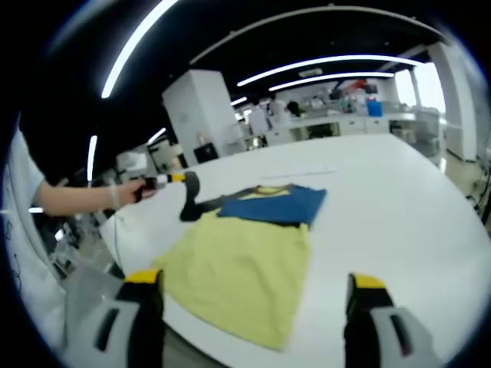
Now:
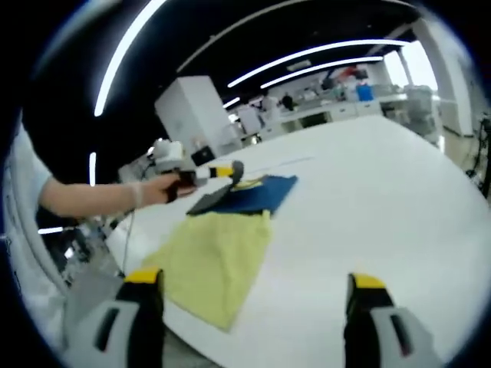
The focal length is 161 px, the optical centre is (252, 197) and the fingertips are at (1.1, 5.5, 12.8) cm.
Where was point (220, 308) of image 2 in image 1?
[266, 326]
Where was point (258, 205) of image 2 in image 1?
[291, 216]
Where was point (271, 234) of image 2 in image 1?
[309, 247]
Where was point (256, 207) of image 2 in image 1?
[290, 218]
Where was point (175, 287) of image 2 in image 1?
[194, 296]
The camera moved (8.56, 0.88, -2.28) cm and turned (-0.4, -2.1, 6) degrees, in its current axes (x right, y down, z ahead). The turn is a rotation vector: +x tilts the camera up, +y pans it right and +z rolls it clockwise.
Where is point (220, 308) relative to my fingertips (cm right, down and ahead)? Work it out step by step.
In image 1: (266, 326)
Lens distortion: too large to triangulate
Estimated depth: about 18.0 cm
Right of the camera: about -4.4 cm
Down from the camera: about 15.3 cm
Offset = (right, down, depth) - fingertips = (-4.4, 15.3, 18.0) - (1.1, 5.5, 12.8) = (-5.5, 9.8, 5.2) cm
Between the fingers? no
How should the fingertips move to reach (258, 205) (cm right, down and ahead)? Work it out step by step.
In image 1: (291, 216)
Lens distortion: small
With the camera's turn undone = (291, 216) rotated by (0.4, 2.1, -6) degrees = (299, 211)
Parallax in x = 299 - 258 = 41 px
Pixels from centre = 299 - 252 = 47 px
Depth = (focal length * move right - pixels from centre * move ahead) / parallax = (161 * 8.56 - 47 * (-2.28)) / 41 = (1378.16 - (-107.16)) / 41 = 1485.32 / 41 = 36.2 cm
Right of the camera = (x - centre x) * depth / focal length = (258 - 252) * 36.2 / 161 = 1.3 cm
Down from the camera = (y - centre y) * depth / focal length = (205 - 197) * 36.2 / 161 = 1.8 cm
Offset = (right, down, depth) - fingertips = (1.3, 1.8, 36.2) - (1.1, 5.5, 12.8) = (0.2, -3.7, 23.4) cm
Between the fingers? no
